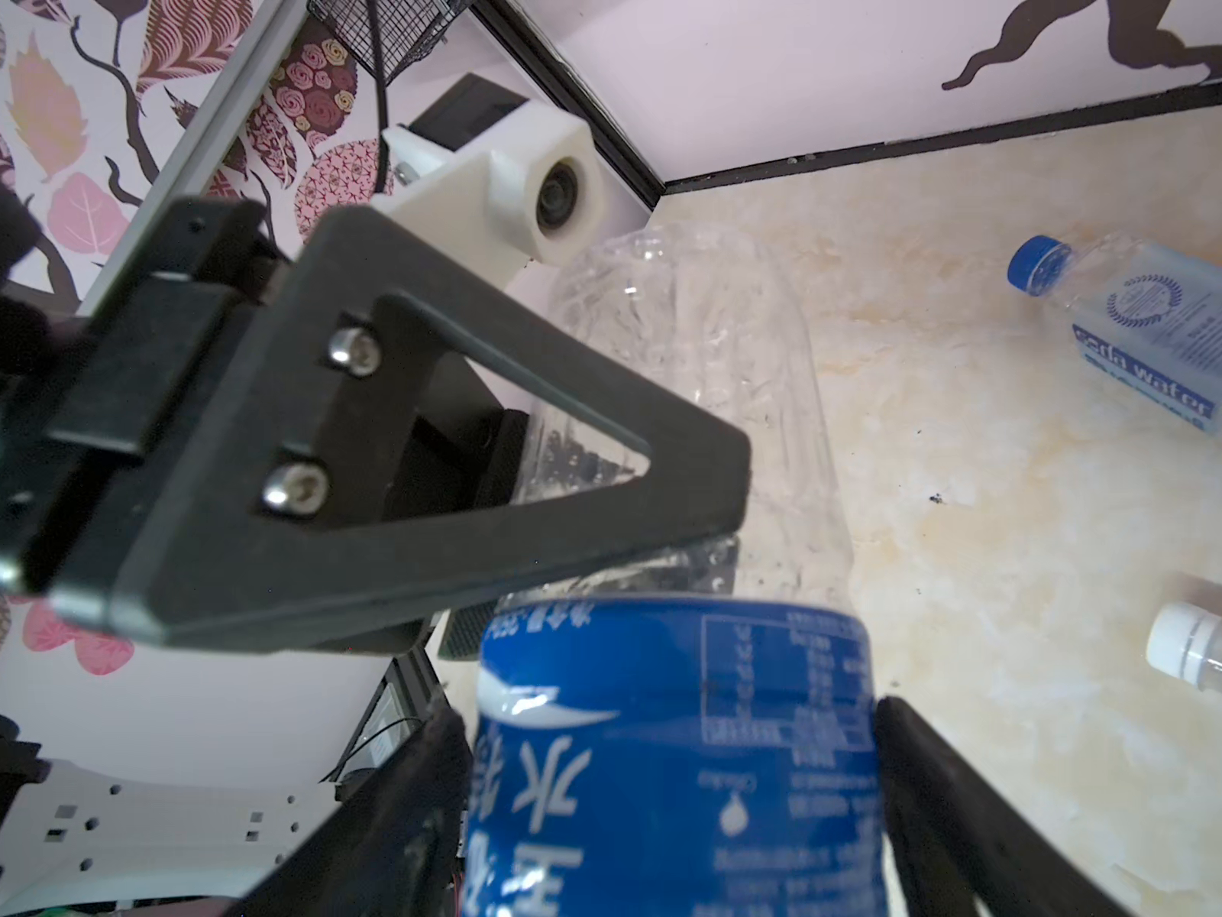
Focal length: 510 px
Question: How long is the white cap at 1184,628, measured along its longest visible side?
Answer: Looks like 0.031m.

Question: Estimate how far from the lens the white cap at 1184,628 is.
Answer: It's about 0.227m away.

